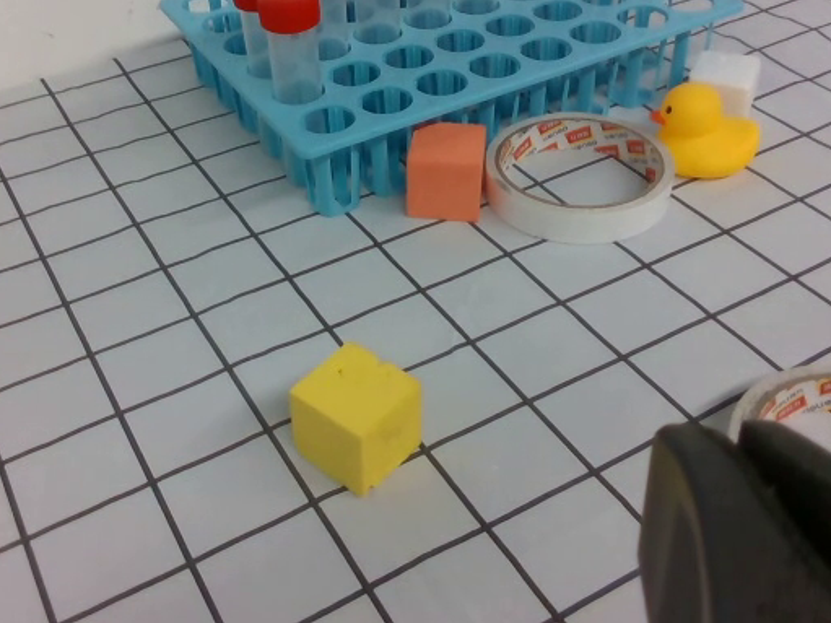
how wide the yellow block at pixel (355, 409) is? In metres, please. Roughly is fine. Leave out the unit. 0.05
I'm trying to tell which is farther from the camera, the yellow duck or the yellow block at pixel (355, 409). yellow duck
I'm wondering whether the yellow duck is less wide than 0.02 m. no
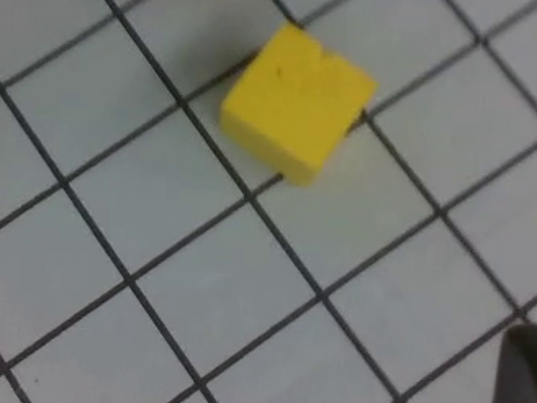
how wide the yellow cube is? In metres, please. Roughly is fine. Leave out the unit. 0.04
